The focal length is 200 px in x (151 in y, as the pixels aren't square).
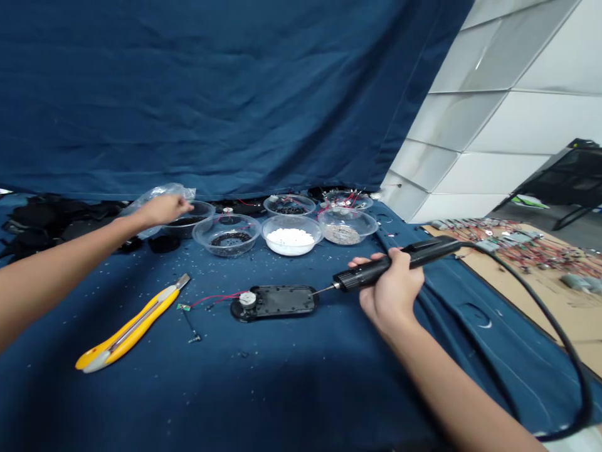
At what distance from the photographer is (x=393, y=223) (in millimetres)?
594

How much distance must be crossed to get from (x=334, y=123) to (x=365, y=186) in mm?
263

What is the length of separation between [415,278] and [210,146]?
539 millimetres

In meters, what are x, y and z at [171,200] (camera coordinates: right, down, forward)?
(-0.255, -0.067, 0.368)

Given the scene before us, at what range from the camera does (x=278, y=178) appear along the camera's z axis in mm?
561

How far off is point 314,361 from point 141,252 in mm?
410

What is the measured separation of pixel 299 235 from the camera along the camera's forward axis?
0.477 m

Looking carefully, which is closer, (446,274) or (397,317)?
(397,317)

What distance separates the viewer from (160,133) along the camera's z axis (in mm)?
429

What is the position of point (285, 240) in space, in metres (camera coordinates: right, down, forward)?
(-0.037, 0.046, 0.460)

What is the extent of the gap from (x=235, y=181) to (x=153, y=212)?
247 mm

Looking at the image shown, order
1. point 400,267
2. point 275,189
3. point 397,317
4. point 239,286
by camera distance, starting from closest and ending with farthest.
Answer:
point 397,317
point 400,267
point 239,286
point 275,189

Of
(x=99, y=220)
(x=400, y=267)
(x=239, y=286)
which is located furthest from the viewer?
(x=99, y=220)

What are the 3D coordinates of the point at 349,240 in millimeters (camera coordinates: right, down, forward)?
(118, 47, 494)

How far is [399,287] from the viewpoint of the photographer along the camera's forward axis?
24.8 centimetres

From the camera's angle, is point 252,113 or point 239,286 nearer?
point 239,286

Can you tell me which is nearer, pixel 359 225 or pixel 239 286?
pixel 239 286

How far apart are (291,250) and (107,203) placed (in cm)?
54.5

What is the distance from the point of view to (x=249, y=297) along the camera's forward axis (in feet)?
0.948

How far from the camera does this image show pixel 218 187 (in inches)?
20.91

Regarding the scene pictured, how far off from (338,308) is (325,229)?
25.1 cm

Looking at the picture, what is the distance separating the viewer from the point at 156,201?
0.347 metres

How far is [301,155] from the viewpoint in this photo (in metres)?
0.525
